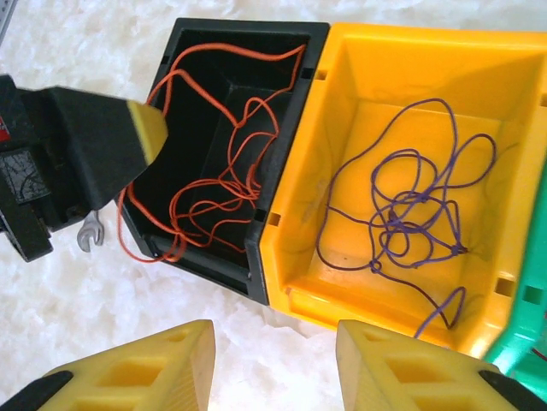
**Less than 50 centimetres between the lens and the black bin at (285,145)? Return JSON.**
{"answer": true}

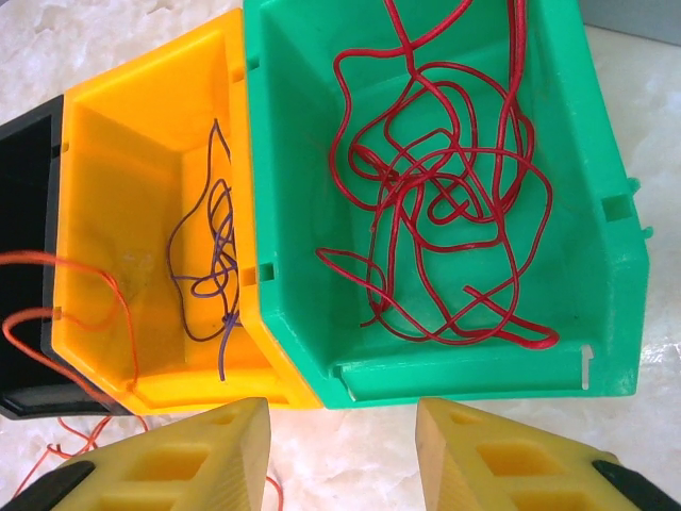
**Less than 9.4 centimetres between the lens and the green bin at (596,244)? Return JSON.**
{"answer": false}

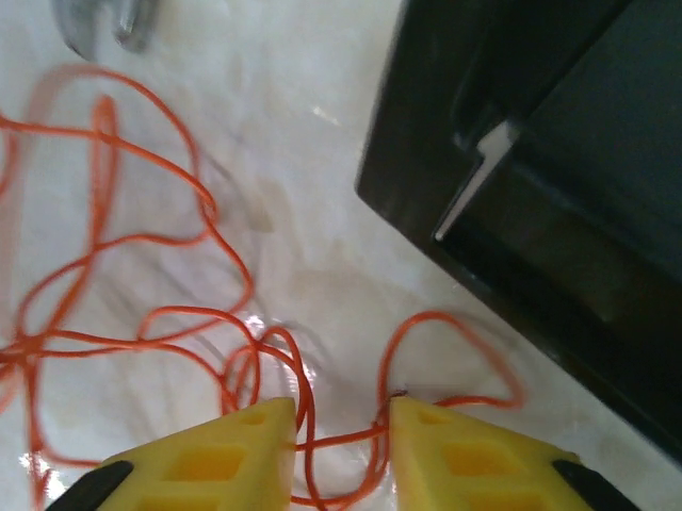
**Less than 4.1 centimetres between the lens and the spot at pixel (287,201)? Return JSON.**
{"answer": false}

